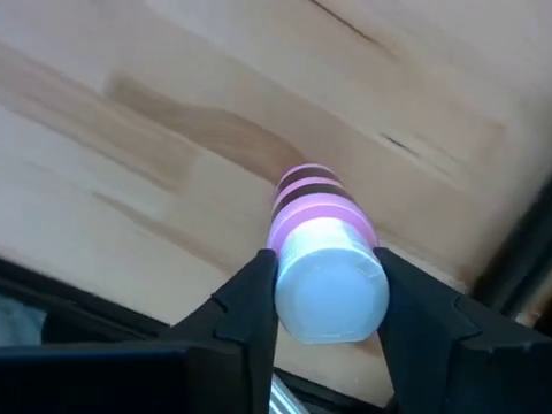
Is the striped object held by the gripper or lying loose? Held by the gripper
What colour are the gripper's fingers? Black
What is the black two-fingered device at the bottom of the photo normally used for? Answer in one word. Gripping
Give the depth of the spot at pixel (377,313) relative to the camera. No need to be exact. The spot at pixel (377,313) appears at a camera distance of 0.09 meters.
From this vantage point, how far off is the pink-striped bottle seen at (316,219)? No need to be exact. The depth at the pink-striped bottle seen at (316,219) is 0.10 meters.
